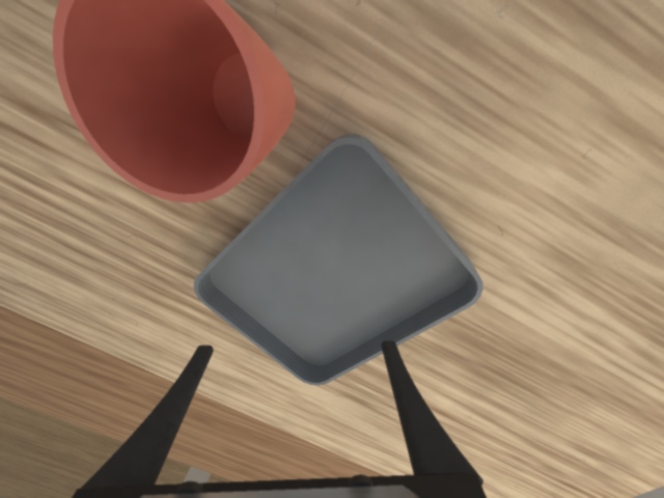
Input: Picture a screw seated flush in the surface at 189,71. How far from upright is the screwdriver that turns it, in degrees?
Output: approx. 81 degrees
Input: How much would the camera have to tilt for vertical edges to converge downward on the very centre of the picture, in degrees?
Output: approx. 28 degrees
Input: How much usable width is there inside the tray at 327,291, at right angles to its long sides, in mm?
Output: approx. 107 millimeters
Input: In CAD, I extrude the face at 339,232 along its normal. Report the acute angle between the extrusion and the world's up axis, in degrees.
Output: approx. 0 degrees
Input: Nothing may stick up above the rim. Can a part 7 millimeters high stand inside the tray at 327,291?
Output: yep
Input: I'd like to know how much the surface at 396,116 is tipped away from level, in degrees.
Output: approx. 0 degrees
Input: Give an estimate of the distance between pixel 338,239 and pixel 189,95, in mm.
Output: approx. 97 millimeters
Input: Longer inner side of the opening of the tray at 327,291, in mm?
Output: approx. 132 millimeters
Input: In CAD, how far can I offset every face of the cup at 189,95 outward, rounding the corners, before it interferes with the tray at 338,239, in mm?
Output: approx. 16 millimeters
